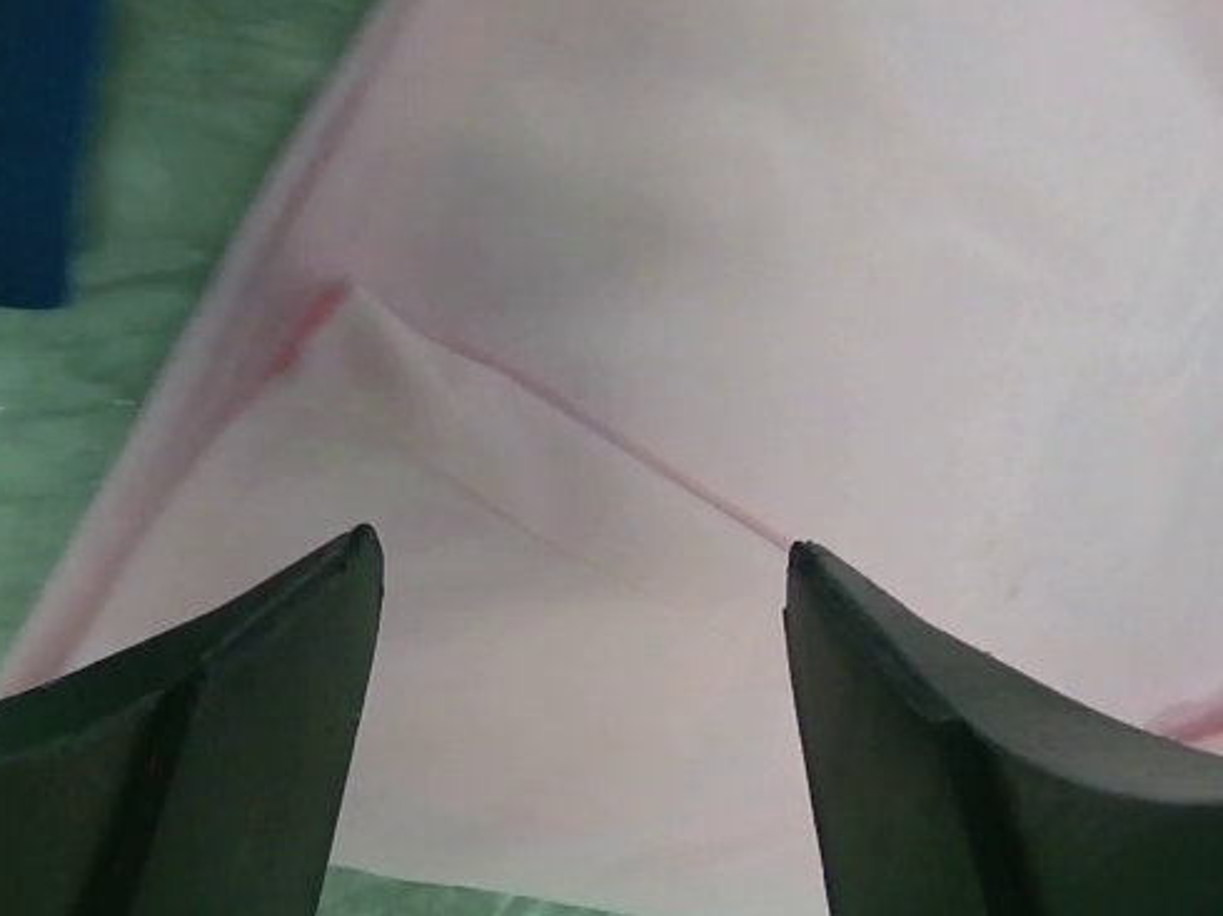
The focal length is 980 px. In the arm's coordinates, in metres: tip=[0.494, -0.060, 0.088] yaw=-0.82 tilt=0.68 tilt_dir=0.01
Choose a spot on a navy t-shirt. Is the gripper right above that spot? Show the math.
Navy t-shirt: pixel (38, 63)
Where the gripper would land: (435, 411)
Error right in the image ≈ -0.060 m
Error up in the image ≈ 0.070 m
Image right, in the arm's axes = (cos(yaw), sin(yaw)) = (cos(-0.82), sin(-0.82)) = (0.682, -0.731)
Image up, in the arm's axes = (-sin(yaw), cos(yaw)) = (0.731, 0.682)
Move = error right * image right + error up * image up = -0.060 * (0.682, -0.731) + 0.070 * (0.731, 0.682) = (0.010, 0.092) m
Goal = tip + move = (0.494, -0.060) + (0.010, 0.092) = (0.504, 0.032) m
Distance to move = sqrt(0.010^2 + 0.092^2) = 0.093 m
Lined up (within 0.02 m)? 0.093 >= 0.02, so no
